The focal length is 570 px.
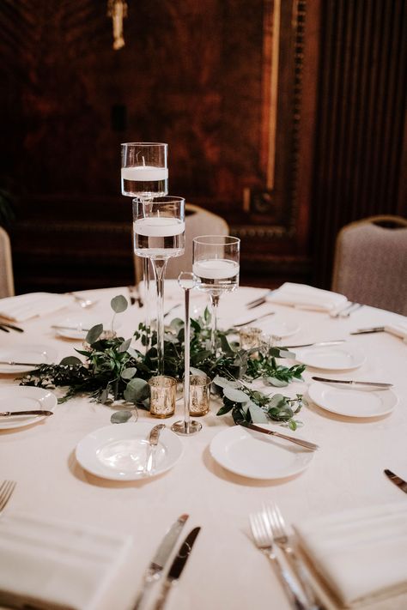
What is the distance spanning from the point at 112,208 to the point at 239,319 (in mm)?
2061

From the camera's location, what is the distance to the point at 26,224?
3750mm

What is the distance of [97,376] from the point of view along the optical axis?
1.30 metres

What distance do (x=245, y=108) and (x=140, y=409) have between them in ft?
8.68

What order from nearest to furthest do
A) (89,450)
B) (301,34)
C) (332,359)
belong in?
(89,450) < (332,359) < (301,34)

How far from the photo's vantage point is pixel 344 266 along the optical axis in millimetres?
2480

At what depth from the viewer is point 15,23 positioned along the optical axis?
3453 mm

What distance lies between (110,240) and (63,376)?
2.47 metres

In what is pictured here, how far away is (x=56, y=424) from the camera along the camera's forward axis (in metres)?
1.19

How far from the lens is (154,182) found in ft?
4.63

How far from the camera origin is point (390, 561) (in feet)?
2.54

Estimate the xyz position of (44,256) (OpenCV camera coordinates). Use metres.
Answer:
(-1.05, -0.32, 3.80)

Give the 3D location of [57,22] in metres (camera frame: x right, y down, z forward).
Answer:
(-0.87, -1.68, 3.42)

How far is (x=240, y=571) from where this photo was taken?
782 millimetres

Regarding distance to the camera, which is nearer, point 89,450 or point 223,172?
point 89,450

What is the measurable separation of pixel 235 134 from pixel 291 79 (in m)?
0.45

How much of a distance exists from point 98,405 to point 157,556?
0.51 metres

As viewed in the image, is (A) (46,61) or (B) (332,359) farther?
(A) (46,61)

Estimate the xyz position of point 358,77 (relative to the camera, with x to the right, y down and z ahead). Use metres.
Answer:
(0.90, -1.33, 3.35)

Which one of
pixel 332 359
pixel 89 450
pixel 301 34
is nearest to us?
pixel 89 450

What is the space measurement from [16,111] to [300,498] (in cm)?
333

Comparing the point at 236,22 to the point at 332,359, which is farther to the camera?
the point at 236,22

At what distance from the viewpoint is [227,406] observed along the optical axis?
46.9 inches
